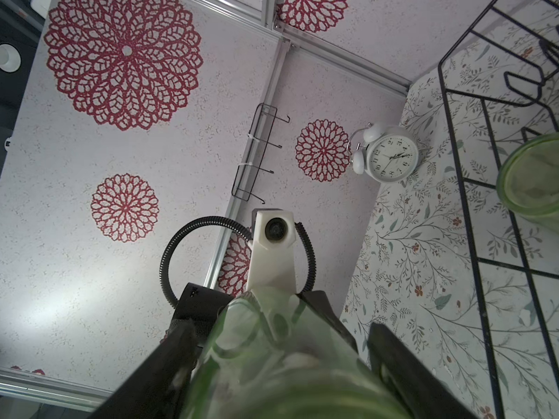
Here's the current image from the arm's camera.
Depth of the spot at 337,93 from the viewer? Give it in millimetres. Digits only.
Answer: 679
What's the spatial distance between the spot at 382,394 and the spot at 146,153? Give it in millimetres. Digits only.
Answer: 706
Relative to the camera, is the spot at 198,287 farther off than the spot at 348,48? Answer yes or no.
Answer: no
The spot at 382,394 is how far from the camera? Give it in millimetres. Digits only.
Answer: 65
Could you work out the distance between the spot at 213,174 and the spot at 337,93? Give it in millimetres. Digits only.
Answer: 421
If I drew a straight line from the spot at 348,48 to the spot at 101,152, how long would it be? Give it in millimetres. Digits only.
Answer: 707
